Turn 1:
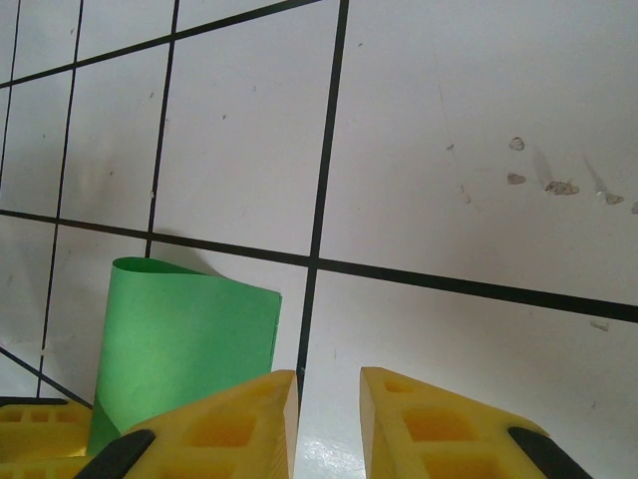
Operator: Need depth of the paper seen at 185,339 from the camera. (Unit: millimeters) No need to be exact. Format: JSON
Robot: {"value_mm": 171}
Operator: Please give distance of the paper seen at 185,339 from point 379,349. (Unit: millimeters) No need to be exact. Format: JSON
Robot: {"value_mm": 89}
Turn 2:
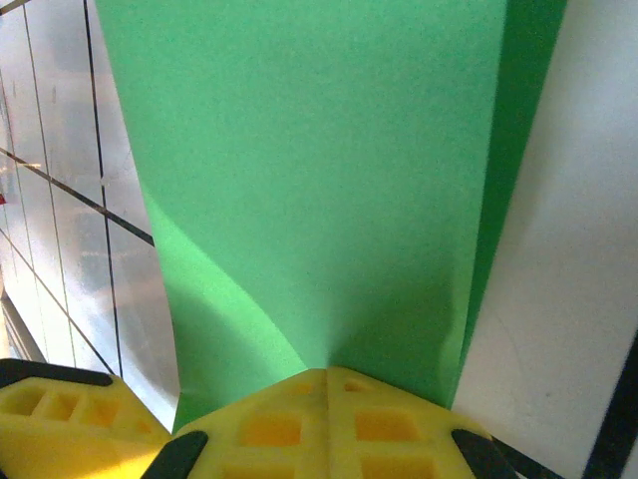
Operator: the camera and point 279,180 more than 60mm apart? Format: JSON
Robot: {"value": true}
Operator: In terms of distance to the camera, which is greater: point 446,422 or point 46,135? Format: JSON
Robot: {"value": "point 46,135"}
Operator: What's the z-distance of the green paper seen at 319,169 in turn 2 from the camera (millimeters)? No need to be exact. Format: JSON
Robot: {"value_mm": 79}
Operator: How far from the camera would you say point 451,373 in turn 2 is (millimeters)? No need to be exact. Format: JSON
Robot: {"value_mm": 71}
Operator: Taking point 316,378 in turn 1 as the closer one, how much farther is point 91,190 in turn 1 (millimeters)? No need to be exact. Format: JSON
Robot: {"value_mm": 91}
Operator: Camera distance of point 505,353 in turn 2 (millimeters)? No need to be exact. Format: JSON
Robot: {"value_mm": 64}
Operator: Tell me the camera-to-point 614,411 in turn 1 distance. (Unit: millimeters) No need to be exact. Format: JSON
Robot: {"value_mm": 94}
